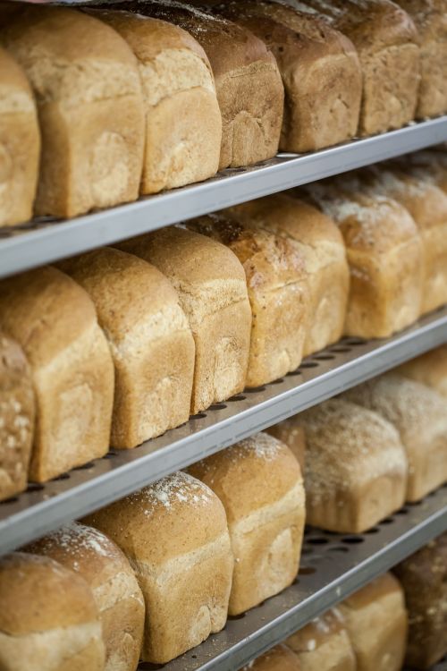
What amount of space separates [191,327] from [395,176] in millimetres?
1091

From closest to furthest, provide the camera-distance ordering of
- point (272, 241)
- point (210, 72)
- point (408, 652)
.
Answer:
1. point (210, 72)
2. point (272, 241)
3. point (408, 652)

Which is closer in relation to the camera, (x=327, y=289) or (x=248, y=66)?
(x=248, y=66)

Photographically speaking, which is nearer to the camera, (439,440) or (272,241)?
(272,241)

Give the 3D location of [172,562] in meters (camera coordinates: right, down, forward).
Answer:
(-0.10, 0.46, 2.06)

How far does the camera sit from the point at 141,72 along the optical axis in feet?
6.17

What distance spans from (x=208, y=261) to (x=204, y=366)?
0.72 feet

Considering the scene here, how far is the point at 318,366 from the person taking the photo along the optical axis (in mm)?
2439

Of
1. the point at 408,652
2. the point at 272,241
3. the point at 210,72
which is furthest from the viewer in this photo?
the point at 408,652

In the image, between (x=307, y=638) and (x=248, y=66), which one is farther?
(x=307, y=638)

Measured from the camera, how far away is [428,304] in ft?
9.41

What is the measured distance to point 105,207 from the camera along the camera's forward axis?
1799mm

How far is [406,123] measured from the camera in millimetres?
2625

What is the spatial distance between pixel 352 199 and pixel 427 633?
1.25 meters

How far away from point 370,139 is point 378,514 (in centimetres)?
103

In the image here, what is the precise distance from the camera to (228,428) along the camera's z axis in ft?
6.84

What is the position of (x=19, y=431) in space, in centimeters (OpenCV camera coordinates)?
(-34, 16, 172)

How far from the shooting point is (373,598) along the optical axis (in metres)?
2.76

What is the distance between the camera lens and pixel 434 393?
304cm

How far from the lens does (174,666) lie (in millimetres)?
2102

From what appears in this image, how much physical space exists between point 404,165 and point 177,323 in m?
1.28

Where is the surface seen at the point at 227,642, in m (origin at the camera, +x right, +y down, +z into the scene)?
(0.01, 0.66, 2.19)

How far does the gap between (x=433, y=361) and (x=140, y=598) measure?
1432 mm
